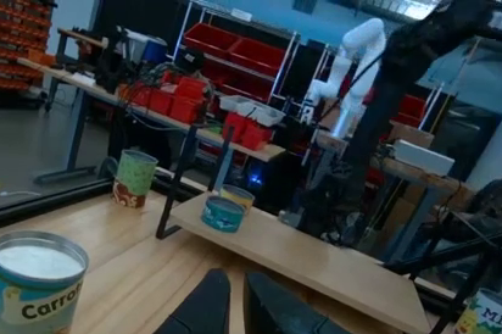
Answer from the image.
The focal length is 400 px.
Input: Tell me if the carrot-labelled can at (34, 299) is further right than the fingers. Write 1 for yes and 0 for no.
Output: 0
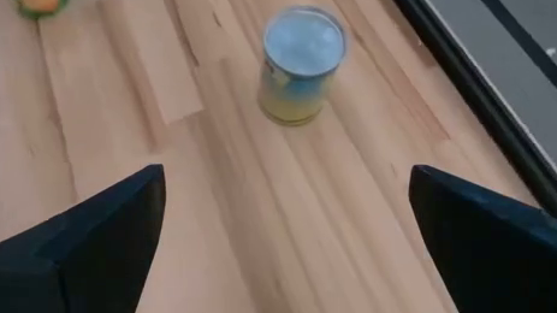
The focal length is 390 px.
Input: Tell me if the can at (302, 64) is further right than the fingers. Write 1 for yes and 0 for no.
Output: 1
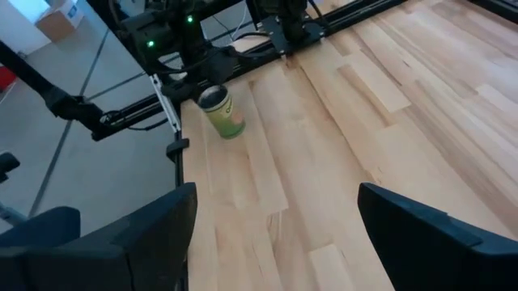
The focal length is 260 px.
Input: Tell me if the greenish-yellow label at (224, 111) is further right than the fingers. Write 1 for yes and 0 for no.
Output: 0
